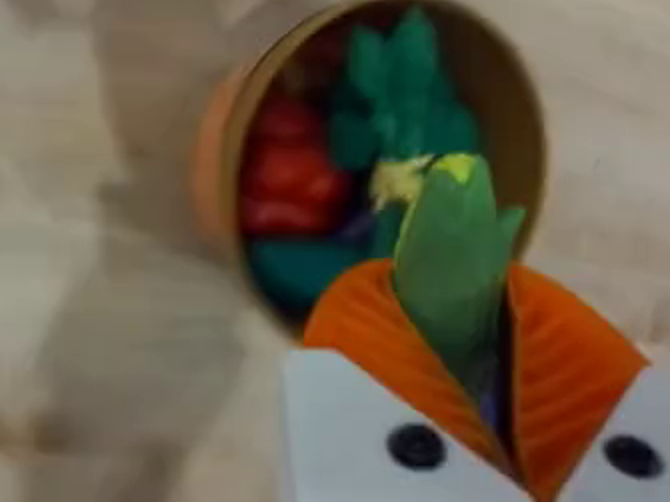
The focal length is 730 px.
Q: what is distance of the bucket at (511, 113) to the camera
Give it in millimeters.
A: 315 mm.
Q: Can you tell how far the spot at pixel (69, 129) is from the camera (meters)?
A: 0.320 m.
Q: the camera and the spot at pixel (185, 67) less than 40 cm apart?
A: Yes.
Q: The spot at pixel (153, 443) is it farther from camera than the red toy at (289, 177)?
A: Yes.
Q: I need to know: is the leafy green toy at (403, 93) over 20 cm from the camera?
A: Yes.
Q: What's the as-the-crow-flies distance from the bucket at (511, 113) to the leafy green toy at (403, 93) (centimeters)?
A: 5.9 cm.
